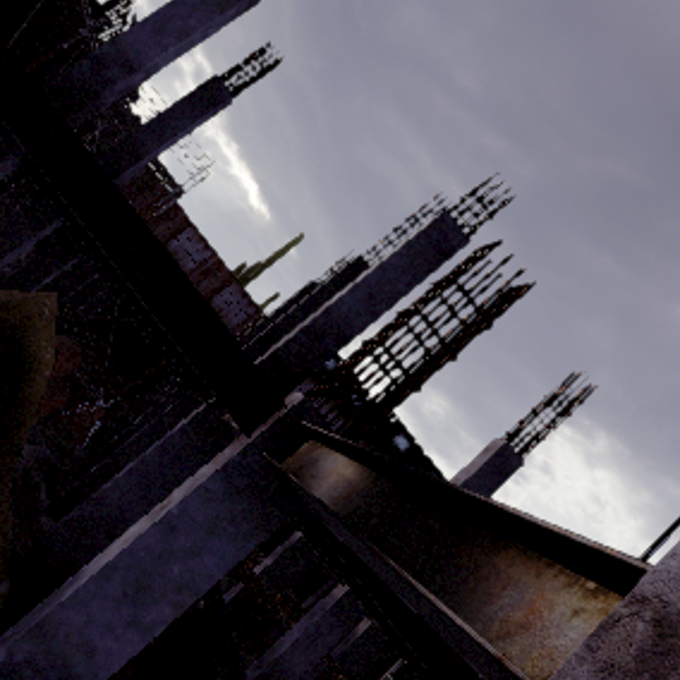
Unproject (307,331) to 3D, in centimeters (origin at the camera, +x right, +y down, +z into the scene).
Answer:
(-52, -17, 1101)

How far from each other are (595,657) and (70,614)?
15.7 feet

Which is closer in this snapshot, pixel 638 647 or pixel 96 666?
pixel 638 647

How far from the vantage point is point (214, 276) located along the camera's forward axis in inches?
1674

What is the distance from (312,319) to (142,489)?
10.7 ft

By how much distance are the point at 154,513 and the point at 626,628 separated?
493cm

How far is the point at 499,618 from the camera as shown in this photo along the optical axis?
2.35m

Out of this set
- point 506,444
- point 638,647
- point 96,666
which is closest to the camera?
point 638,647

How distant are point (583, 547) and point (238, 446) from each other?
417 centimetres

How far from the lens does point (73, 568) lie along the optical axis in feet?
33.5

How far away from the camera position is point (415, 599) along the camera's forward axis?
8.93ft

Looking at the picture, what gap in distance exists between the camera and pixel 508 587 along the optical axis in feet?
8.03

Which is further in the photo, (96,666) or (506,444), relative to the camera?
(506,444)

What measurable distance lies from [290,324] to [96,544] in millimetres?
6819

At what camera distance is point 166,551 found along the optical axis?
5643mm

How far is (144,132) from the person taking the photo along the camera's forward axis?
15.4 metres

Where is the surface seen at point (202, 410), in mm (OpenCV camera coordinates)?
(-1942, 918, 10641)

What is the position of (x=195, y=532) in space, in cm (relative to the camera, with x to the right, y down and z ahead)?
(-107, 135, 570)

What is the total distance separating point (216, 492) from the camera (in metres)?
5.74

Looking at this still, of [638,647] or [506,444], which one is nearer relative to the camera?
[638,647]

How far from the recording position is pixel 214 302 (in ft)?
139

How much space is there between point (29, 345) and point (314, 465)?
777 cm

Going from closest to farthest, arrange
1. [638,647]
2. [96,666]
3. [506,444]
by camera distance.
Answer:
[638,647] < [96,666] < [506,444]
